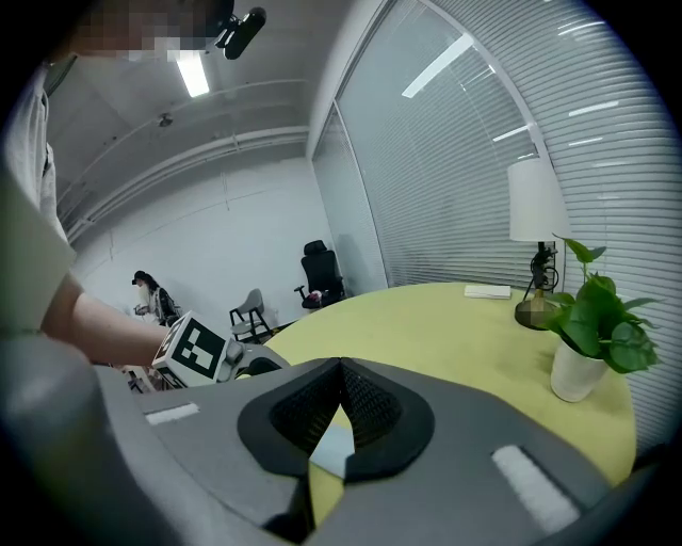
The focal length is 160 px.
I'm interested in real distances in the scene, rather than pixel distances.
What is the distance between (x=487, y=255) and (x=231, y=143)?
276.1 centimetres

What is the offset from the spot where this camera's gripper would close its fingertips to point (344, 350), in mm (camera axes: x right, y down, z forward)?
(18, 155, 313)

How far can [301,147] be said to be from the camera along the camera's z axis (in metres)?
2.18

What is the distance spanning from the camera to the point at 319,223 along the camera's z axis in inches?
93.10

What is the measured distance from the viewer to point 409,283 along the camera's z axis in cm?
104.8

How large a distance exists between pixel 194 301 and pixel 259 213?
1.65m

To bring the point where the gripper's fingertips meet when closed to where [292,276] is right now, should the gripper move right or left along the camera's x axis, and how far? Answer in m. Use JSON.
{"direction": "left", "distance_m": 0.714}

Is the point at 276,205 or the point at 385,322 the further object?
the point at 276,205

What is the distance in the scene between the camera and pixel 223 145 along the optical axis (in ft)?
4.78

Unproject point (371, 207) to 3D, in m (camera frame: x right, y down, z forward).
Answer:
(0.238, -0.529, 1.194)

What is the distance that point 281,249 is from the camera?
225.6 centimetres

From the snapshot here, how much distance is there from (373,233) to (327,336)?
0.98 metres

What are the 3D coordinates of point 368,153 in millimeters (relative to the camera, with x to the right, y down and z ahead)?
(196, -876, 988)

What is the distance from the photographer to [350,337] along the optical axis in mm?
477

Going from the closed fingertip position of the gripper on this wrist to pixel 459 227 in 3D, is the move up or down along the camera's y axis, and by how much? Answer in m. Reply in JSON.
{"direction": "up", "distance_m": 0.265}

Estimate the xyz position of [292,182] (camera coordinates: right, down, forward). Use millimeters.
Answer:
(-733, -1395, 2194)

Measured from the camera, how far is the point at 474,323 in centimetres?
34.7

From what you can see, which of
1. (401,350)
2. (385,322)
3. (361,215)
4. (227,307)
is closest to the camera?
(401,350)

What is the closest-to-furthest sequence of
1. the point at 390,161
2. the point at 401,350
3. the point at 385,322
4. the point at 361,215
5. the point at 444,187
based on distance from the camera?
the point at 401,350 < the point at 385,322 < the point at 444,187 < the point at 390,161 < the point at 361,215

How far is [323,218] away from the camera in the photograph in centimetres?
237.3

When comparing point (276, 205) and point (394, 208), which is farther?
point (276, 205)

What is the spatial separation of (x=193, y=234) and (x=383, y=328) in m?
2.78

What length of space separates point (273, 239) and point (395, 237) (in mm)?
1800

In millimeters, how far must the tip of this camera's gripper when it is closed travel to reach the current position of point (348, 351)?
340

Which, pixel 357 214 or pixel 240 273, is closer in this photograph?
pixel 357 214

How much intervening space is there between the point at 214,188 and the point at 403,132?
2.57 metres

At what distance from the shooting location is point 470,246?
0.59m
